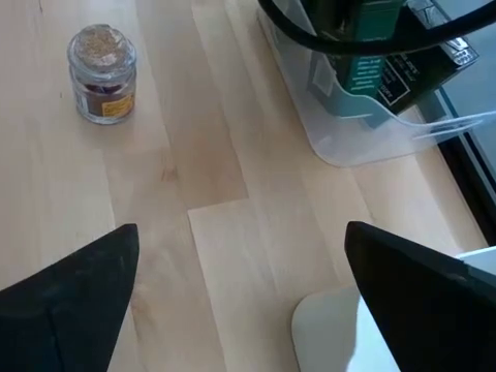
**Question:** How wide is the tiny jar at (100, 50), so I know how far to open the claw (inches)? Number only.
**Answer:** 1.5

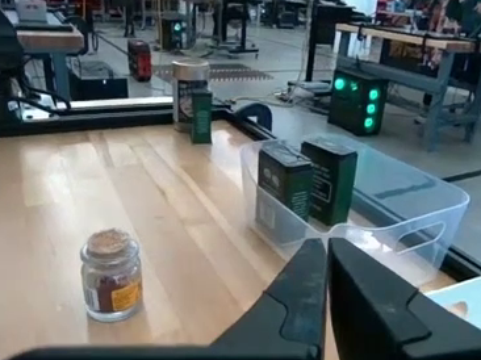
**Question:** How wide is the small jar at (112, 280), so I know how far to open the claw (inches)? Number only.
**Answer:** 1.5

